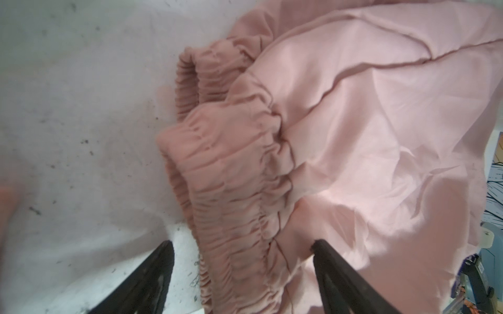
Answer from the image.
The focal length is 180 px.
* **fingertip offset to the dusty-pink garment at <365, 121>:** 6.3 cm right, 6.0 cm up and 2.5 cm forward
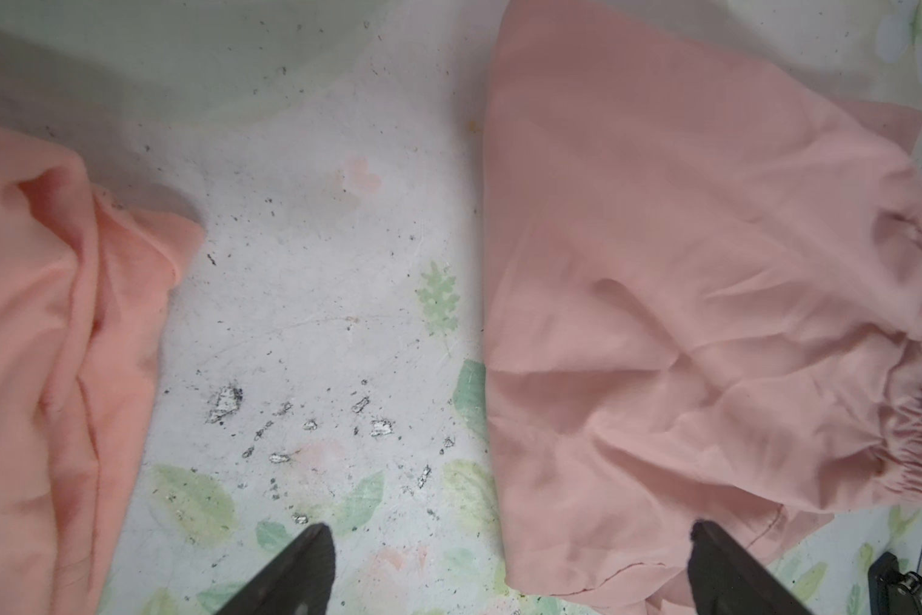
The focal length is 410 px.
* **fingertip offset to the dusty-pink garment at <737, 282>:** 10.0 cm right, 2.0 cm up and 10.5 cm forward
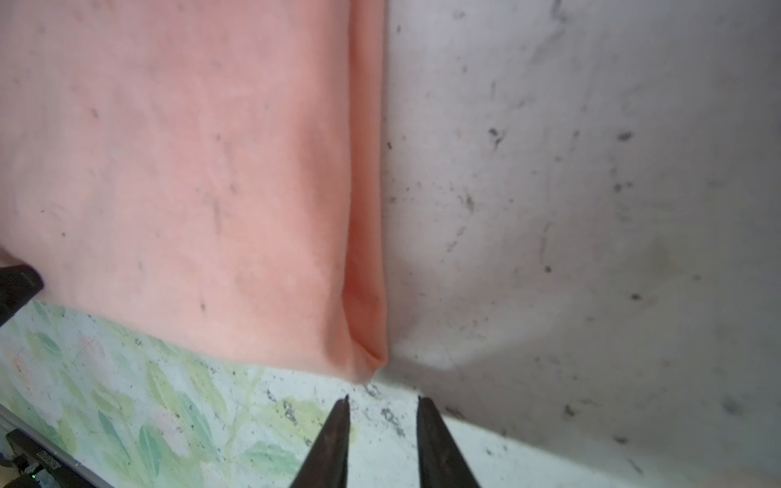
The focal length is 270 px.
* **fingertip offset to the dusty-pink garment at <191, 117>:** 5.2 cm left, 8.6 cm up and 2.3 cm forward
